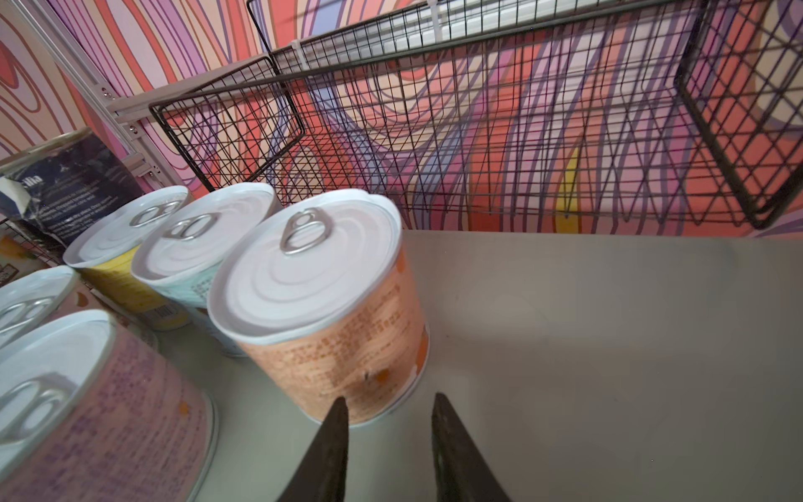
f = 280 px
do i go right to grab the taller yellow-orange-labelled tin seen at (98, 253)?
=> Nope.
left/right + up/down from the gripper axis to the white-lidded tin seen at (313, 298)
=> 2.1 cm left, then 3.5 cm up.
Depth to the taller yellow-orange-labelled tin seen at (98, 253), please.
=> About 16.4 cm.
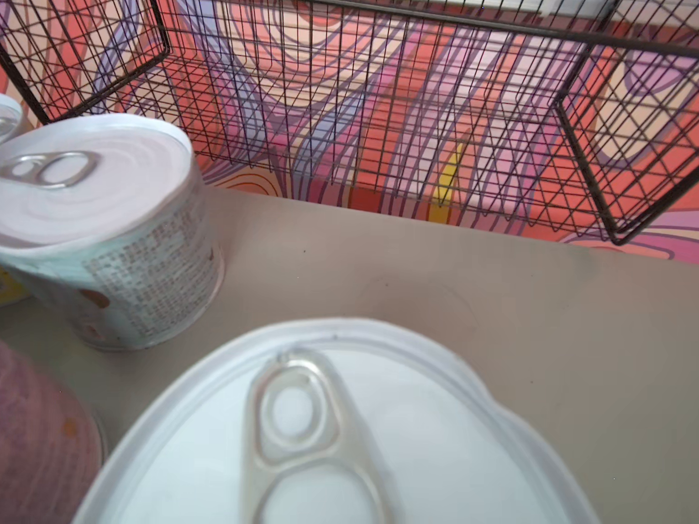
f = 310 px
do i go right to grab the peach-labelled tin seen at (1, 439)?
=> Nope.
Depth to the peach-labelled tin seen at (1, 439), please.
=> About 6.8 cm.
